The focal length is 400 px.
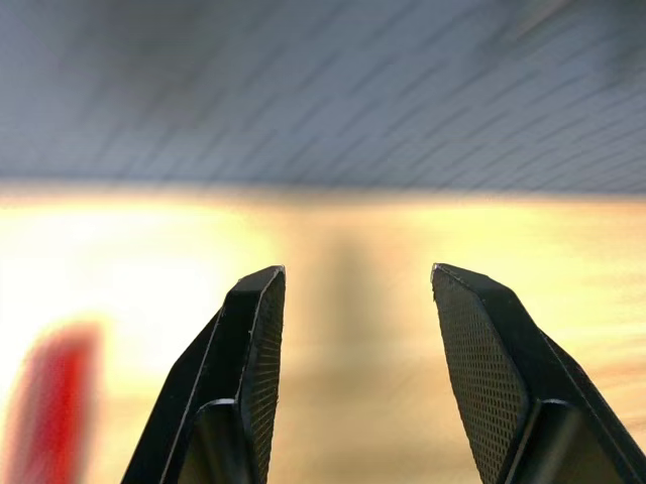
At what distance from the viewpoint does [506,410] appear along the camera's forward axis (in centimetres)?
6.5

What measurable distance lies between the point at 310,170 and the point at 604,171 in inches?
8.90

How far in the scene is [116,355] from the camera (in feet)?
0.625

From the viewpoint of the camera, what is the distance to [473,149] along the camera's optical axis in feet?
0.854

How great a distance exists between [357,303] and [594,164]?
21.4 centimetres

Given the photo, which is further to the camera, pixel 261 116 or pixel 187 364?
pixel 261 116

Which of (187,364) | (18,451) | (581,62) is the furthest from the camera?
(581,62)

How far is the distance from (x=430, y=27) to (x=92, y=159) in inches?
7.73

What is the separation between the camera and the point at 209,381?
63 mm

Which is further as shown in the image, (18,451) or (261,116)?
(261,116)

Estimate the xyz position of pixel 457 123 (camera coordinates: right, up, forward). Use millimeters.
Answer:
(81, 73, 239)

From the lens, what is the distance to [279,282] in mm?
96

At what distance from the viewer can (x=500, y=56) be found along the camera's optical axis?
0.198 m

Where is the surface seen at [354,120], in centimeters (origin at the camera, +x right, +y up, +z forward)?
(1.8, 7.1, 22.7)

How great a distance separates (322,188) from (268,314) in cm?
19.8

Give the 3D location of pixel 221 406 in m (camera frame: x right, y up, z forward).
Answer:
(-0.015, -0.025, 0.060)

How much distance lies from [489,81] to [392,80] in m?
0.054

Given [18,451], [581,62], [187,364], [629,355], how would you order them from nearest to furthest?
[187,364] < [18,451] < [581,62] < [629,355]

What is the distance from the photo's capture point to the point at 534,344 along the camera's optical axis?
0.066 meters

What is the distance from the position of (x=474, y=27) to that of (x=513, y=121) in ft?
0.263

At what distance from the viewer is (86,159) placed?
229 mm

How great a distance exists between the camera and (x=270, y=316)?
84mm

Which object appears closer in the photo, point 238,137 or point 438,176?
point 238,137
